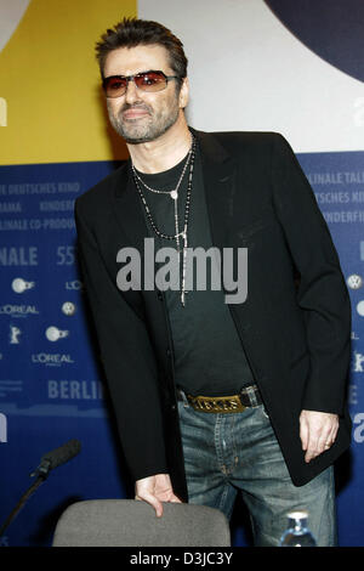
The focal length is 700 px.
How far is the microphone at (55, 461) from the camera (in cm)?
161.9
